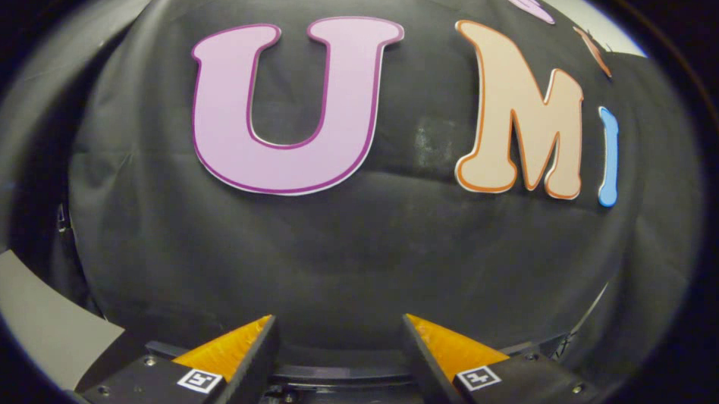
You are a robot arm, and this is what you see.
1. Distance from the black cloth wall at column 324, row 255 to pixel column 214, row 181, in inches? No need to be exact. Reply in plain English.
The Euclidean distance from pixel column 214, row 181 to the black cloth wall at column 324, row 255 measures 8 in.
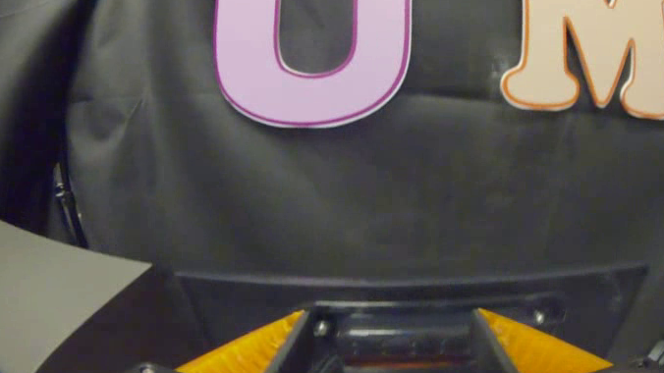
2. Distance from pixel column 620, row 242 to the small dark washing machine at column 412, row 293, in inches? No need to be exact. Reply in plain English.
The Euclidean distance from the small dark washing machine at column 412, row 293 to pixel column 620, row 242 measures 17 in.
